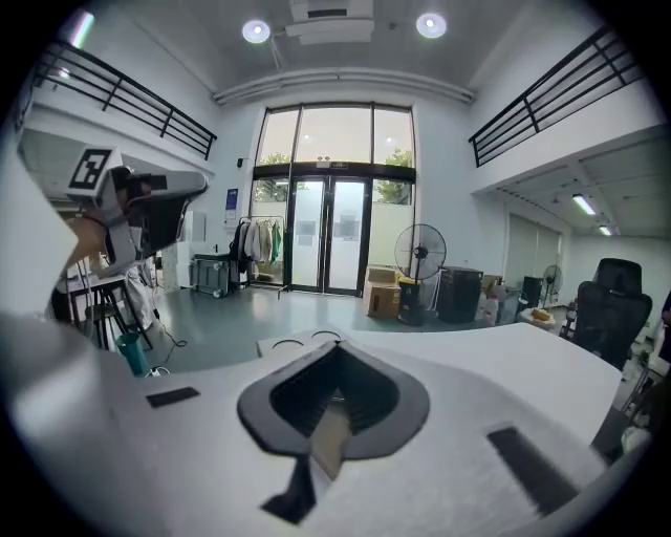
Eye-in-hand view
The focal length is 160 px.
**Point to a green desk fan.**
I can't see the green desk fan here.

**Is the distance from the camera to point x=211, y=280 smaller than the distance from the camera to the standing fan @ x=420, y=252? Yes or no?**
No

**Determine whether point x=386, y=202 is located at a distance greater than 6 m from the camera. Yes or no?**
No

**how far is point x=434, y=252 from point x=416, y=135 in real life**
Best guess: 2.69 m.

